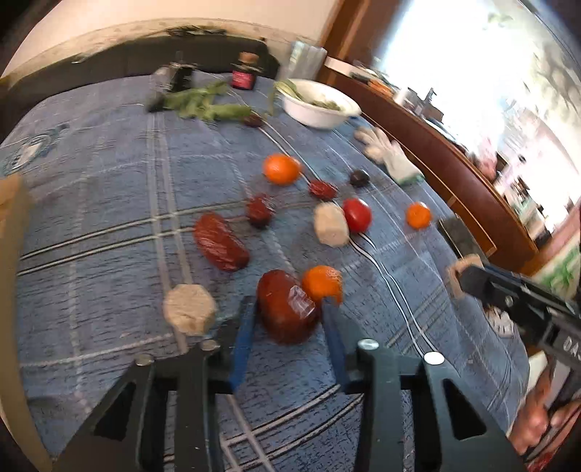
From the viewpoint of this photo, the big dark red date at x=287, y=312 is 0.11 meters away.
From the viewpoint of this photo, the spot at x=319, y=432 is 0.09 meters away.
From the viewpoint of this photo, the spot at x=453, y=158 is 0.49 meters away.
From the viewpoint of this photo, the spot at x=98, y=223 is 0.12 meters away.
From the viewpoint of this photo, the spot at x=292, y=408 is 0.10 meters away.
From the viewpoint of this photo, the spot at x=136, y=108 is 0.24 meters away.
